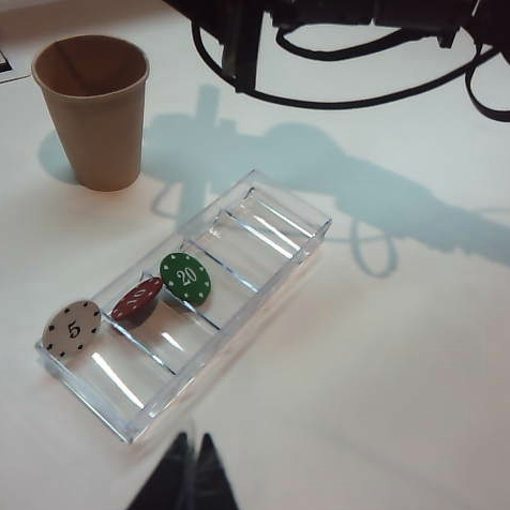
the red chip seen at [136, 301] depth from viewpoint	29.8 centimeters
Vertical gripper aim correction toward the cup seen at [94, 107] (wrist cam)	up
side offset from the jaws to the red chip seen at [136, 301]	left 5.6 centimeters
fingertip-to-cup seen at [94, 107] lateral offset	left 8.5 centimeters
